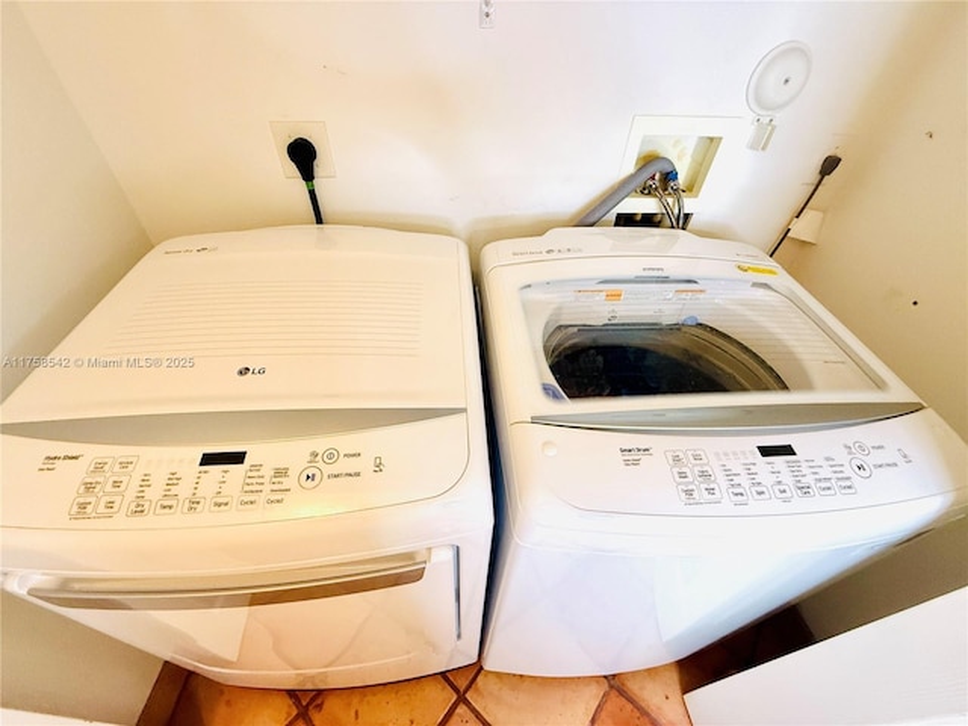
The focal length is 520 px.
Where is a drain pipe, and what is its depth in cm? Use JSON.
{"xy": [625, 189], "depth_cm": 81.5}
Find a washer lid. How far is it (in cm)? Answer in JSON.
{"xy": [681, 341], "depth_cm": 79.1}
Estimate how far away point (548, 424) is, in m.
0.541
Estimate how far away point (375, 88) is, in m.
0.709
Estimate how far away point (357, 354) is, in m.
0.586
